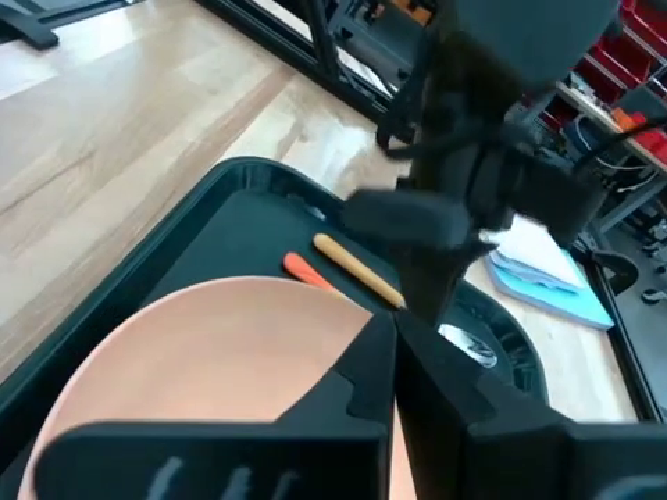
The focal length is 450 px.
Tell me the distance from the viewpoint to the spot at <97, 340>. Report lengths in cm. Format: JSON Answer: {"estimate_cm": 23.9}
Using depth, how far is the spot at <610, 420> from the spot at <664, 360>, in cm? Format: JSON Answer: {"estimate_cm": 286.3}
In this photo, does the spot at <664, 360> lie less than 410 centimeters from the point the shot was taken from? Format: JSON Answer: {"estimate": true}
